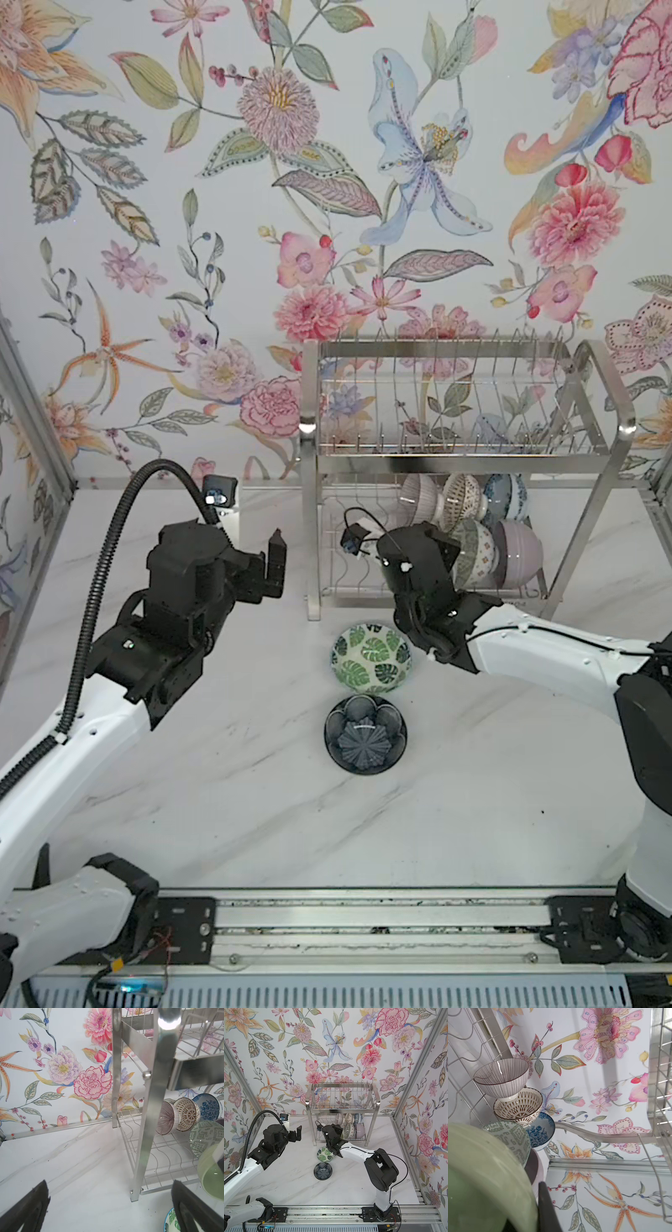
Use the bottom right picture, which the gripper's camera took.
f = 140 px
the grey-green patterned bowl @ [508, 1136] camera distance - 26.4 cm
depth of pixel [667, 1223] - 51.6 cm
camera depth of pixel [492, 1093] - 23.0 cm
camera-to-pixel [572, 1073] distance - 44.0 cm
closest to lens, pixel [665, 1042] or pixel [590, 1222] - Pixel [665, 1042]
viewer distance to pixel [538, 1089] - 48.9 cm
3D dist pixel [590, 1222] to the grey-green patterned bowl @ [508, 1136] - 45.9 cm
